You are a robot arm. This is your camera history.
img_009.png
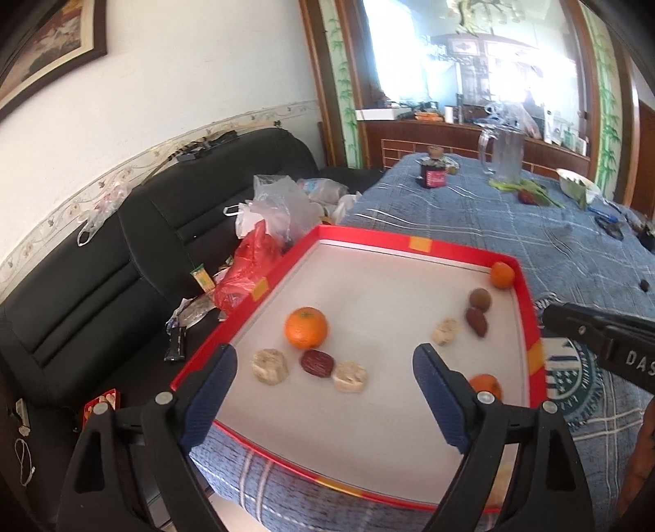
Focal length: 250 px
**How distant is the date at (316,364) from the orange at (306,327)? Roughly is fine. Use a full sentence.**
The distance separating the orange at (306,327) and the date at (316,364) is roughly 3 centimeters.

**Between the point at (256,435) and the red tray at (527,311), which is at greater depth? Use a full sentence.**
Seen from the camera, of the point at (256,435) and the red tray at (527,311) the further one is the red tray at (527,311).

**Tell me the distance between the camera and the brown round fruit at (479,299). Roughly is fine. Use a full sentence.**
The image puts the brown round fruit at (479,299) at a depth of 20 centimeters.

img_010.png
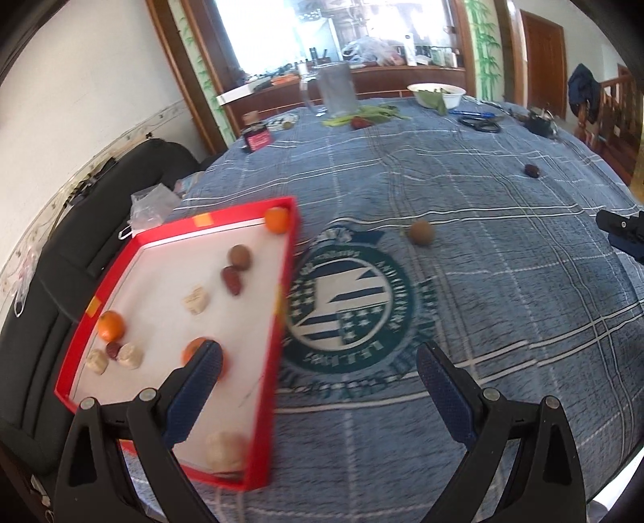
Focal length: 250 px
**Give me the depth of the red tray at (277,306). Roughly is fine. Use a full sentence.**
The red tray at (277,306) has a depth from the camera of 16 centimeters.

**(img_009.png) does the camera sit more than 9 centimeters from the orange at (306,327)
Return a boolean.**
true

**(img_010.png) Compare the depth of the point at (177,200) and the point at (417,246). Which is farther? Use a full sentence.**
Looking at the point at (177,200) and the point at (417,246), the one further back is the point at (177,200).

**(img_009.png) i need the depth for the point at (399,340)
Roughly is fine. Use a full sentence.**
The point at (399,340) appears at a camera distance of 20 centimeters.

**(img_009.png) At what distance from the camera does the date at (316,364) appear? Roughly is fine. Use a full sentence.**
The date at (316,364) appears at a camera distance of 17 centimeters.

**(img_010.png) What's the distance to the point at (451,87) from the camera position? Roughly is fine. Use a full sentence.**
The point at (451,87) appears at a camera distance of 45 centimeters.

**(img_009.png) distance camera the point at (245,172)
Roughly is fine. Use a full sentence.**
From the lens, the point at (245,172) is about 100 centimeters away.

